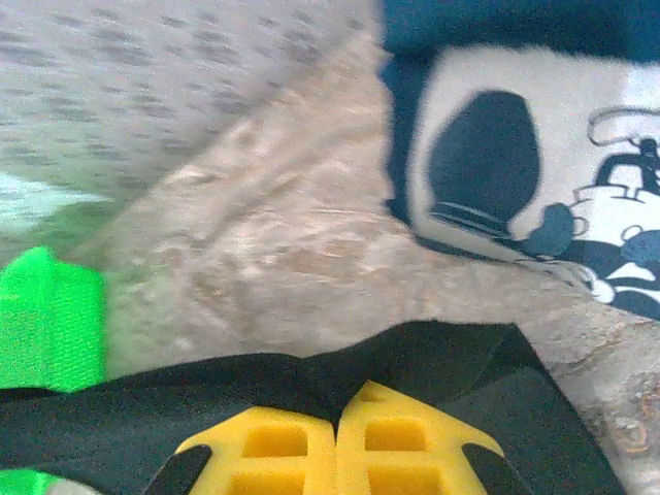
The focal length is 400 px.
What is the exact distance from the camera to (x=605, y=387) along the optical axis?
0.262 meters

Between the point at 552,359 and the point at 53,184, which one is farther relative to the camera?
the point at 53,184

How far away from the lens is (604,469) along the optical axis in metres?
0.248

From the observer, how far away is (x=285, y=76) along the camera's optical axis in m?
0.462

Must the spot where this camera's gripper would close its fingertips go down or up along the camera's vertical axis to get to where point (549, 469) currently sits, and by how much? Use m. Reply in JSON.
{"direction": "down", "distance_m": 0.099}

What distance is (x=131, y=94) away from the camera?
1.445 ft

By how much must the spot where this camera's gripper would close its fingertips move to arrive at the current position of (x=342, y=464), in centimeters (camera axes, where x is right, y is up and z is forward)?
(0.1, 0.4, -3.5)

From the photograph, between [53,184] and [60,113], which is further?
[53,184]

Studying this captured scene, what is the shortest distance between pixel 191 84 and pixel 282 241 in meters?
0.201

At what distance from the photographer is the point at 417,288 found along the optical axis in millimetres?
349

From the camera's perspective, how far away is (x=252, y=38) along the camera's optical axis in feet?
1.318

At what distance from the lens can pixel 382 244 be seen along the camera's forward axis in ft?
1.229

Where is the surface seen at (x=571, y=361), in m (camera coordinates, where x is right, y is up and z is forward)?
(0.165, -0.078, 0.275)

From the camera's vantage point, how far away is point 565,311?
0.920 feet

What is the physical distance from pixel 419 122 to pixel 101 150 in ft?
1.515

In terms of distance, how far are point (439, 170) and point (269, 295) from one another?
0.914 ft

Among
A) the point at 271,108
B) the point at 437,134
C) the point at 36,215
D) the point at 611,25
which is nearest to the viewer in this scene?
the point at 611,25

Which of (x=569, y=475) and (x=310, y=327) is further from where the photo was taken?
(x=310, y=327)

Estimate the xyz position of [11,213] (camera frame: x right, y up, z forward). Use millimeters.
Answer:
(-502, 53, 626)

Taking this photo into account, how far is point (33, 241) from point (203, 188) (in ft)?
1.366

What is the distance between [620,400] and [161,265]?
55.3 cm

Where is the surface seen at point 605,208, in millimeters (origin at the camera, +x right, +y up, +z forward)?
(128, 18, 186)

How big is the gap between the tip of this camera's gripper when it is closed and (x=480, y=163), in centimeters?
16.6

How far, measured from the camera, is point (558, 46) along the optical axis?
6.84 inches

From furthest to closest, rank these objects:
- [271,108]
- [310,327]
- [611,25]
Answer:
[271,108], [310,327], [611,25]

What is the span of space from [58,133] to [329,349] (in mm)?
409

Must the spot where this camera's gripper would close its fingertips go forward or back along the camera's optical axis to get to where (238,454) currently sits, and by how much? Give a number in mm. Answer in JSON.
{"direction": "back", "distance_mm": 31}
